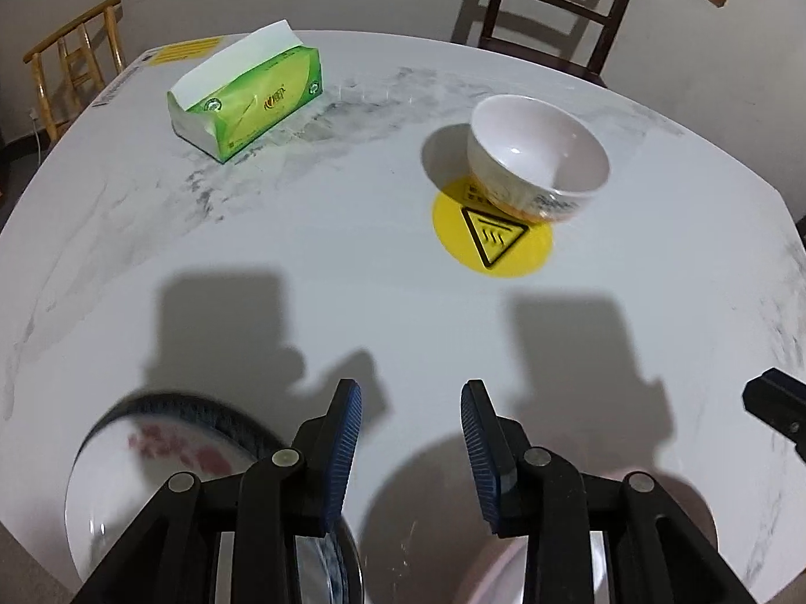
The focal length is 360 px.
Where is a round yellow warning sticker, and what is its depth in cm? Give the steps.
Pixel: (488, 241)
Edges: (434, 201), (541, 266)
Apparent size = sqrt((541 - 434)**2 + (266 - 201)**2) = 125 px
Actual size ~ 9.6 cm
Distance = focal length * actual size / apparent size = 360 * 9.6 / 125 = 27.6 cm
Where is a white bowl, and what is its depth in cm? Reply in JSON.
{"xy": [536, 162], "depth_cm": 29.6}
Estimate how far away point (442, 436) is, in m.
0.199
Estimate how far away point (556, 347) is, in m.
0.230
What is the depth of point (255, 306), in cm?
22.1
